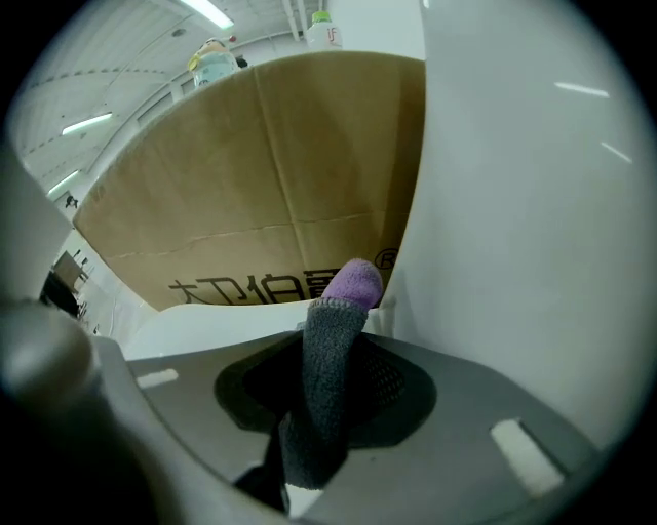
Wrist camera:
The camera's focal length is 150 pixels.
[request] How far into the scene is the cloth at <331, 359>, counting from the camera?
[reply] 7.4 centimetres
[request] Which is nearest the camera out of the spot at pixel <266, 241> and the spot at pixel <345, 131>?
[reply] The spot at pixel <345, 131>
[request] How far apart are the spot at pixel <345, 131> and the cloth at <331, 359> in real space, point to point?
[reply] 14.0 centimetres
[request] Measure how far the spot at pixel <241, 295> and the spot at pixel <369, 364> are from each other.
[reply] 21.4 centimetres
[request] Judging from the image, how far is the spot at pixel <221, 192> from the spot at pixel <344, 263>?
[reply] 14.2 centimetres
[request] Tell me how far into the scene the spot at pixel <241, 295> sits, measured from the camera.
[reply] 21.7 centimetres
